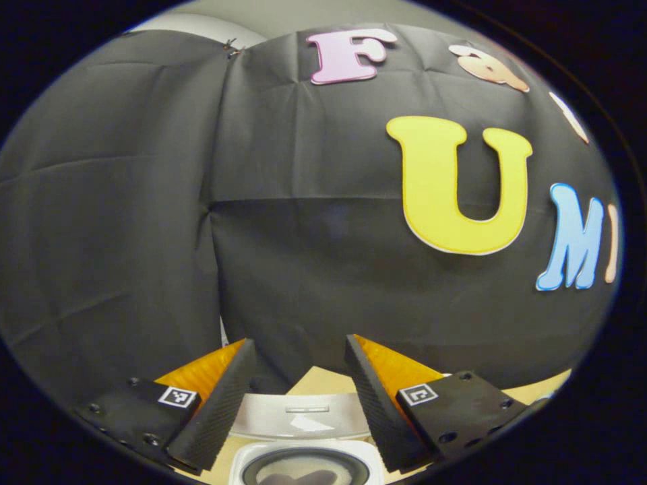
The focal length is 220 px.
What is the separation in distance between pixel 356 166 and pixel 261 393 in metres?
1.045

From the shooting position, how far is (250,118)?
0.528 metres

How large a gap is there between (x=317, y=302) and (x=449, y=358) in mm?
436

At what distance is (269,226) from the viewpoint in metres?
0.550

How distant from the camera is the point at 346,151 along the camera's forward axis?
18.15 inches

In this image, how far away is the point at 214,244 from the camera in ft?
1.998

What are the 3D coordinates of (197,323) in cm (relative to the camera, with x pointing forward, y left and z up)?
(56.5, 40.4, -30.3)

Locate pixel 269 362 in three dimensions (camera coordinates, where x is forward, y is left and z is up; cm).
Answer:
(63.8, 18.1, -48.5)

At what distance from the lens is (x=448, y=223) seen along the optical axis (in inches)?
15.93

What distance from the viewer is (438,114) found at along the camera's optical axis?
36.5cm

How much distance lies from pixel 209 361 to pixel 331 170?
1.572 ft

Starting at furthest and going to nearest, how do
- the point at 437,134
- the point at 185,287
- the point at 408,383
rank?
the point at 185,287
the point at 437,134
the point at 408,383

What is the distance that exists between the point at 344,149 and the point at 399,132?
14.1 cm

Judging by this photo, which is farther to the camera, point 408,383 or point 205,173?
point 205,173

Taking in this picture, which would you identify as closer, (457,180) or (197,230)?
(457,180)

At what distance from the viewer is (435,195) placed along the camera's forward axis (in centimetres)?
40.3

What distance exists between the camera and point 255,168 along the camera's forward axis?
54.2 centimetres
